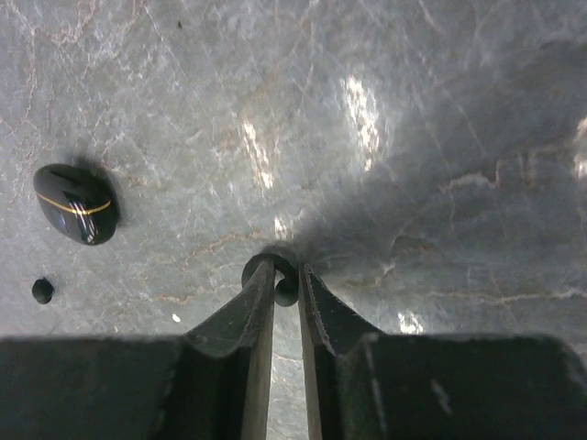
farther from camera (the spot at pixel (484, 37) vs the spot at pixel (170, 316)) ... the spot at pixel (170, 316)
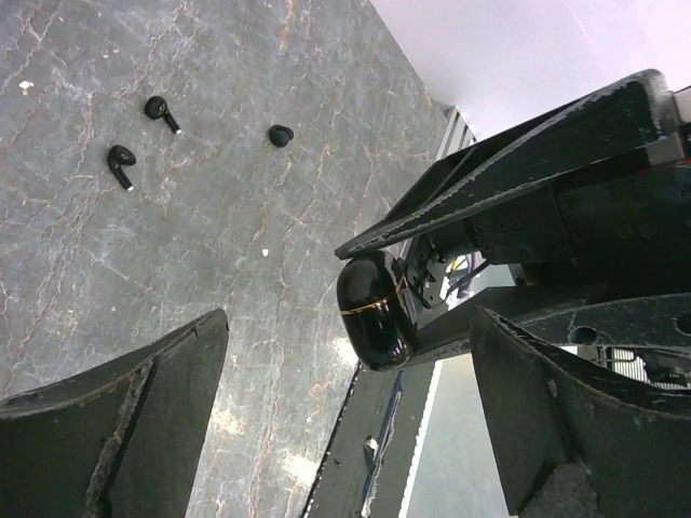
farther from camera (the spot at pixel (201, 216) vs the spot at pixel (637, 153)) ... the spot at pixel (201, 216)
